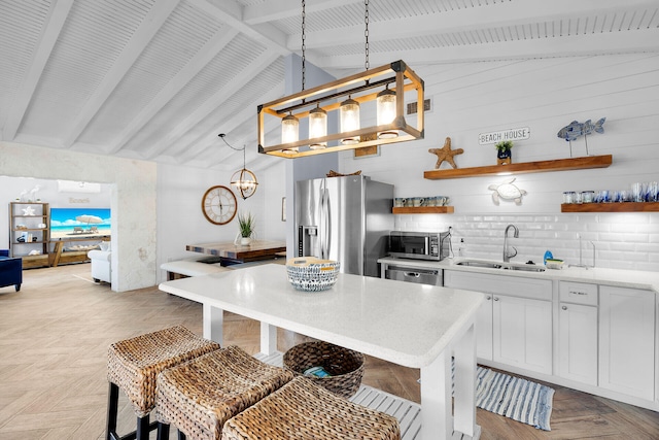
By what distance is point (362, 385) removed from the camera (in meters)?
2.41

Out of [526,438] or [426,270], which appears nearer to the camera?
[526,438]

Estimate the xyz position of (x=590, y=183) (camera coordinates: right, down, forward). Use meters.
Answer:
(2.42, -0.33, 3.02)

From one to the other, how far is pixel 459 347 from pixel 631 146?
2589 mm

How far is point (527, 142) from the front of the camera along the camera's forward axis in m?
3.35

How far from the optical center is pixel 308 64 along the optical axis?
416cm

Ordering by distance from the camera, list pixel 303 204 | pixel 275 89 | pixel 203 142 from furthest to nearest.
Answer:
pixel 203 142
pixel 275 89
pixel 303 204

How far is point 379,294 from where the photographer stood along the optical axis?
185 centimetres

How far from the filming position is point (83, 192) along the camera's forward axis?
994 cm

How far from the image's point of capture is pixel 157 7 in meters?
2.94

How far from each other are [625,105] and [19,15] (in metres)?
5.40

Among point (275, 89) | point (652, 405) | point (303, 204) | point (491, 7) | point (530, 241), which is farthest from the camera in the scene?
point (275, 89)

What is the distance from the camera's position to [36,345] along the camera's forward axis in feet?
11.6

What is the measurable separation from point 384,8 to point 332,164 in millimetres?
2051

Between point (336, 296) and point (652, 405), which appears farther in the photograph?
point (652, 405)

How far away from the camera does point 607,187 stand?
2.95 metres

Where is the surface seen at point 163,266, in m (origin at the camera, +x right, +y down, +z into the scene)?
(-2.94, 0.82, 5.77)

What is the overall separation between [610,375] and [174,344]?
9.89 ft

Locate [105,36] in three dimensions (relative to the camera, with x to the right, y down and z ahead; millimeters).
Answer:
(-2233, -1828, 3252)

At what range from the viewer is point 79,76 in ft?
12.4

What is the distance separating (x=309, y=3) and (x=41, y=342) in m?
4.54

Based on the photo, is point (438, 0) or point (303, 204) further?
point (303, 204)

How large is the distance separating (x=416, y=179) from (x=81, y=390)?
3.92 m
